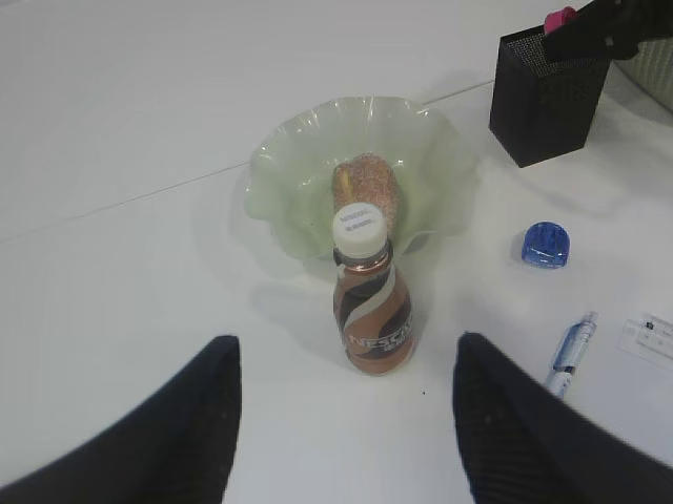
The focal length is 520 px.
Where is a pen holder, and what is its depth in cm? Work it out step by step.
Position in the image: (543, 107)
Opposite edges: (495, 85), (593, 115)
Size in the image = √((593 - 495)² + (115 - 85)²) = 102 px
Real size ≈ 9.4 cm
Depth = focal length · real size / size in the image = 520 · 9.4 / 102 = 47.9 cm
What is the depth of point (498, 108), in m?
0.53
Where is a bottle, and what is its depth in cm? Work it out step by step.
Position in the image: (372, 299)
Opposite edges: (335, 297), (402, 278)
Size in the image = √((402 - 335)² + (297 - 278)²) = 70 px
Real size ≈ 4.6 cm
Depth = focal length · real size / size in the image = 520 · 4.6 / 70 = 34.2 cm
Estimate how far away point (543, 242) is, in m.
0.45
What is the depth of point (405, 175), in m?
0.54
